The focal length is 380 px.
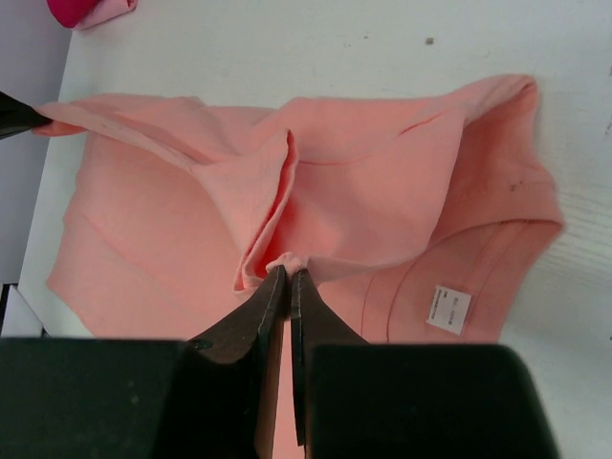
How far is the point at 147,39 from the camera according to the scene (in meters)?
0.513

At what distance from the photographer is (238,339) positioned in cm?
7.9

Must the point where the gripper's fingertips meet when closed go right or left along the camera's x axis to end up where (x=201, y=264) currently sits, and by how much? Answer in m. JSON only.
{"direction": "left", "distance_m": 0.104}

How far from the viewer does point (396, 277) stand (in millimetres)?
263

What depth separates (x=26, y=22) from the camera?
0.665m

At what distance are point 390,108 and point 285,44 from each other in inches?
5.55

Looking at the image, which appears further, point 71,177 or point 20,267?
point 20,267

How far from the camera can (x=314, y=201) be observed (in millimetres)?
267

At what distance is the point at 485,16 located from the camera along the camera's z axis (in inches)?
9.65

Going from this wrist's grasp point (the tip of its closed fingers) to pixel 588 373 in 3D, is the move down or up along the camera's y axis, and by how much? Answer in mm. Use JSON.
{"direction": "down", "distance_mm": 56}

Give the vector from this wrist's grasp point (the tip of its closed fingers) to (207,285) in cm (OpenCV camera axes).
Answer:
(-9.4, 3.5, 23.4)

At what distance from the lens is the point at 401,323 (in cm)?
25.9

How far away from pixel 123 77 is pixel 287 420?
0.611m

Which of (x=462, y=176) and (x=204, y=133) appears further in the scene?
(x=204, y=133)

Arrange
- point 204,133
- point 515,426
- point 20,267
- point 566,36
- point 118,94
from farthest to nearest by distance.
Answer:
point 20,267 > point 118,94 > point 204,133 > point 566,36 > point 515,426

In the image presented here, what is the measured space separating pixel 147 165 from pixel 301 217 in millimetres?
309

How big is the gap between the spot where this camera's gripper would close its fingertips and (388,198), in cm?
12.6

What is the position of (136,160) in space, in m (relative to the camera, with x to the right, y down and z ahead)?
(-0.227, -0.100, 0.498)

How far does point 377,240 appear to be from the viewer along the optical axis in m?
0.248

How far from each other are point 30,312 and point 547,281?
802mm

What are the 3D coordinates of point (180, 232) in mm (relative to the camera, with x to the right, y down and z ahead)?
(-142, -3, 422)

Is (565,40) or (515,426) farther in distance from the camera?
(565,40)

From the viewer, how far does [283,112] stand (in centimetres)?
33.9

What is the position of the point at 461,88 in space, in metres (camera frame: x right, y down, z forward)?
(0.101, -0.096, 0.243)

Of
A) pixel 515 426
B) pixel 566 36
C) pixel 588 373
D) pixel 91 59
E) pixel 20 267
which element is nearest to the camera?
pixel 515 426

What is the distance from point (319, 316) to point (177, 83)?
0.448 metres

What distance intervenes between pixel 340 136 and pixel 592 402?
0.229 metres
